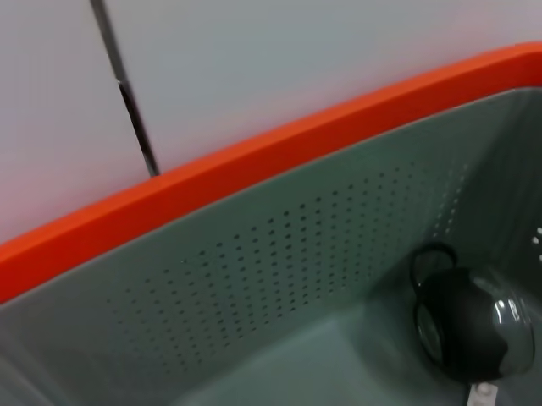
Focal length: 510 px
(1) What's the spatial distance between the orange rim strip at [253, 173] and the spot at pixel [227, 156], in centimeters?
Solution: 1.7 cm
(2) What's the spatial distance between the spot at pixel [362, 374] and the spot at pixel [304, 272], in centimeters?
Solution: 9.5 cm
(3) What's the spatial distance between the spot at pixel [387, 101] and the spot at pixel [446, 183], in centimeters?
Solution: 10.0 cm
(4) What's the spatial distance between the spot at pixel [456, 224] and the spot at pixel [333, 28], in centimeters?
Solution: 20.1 cm
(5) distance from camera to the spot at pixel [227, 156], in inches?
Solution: 9.3 in
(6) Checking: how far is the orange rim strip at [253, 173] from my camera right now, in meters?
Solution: 0.246 m
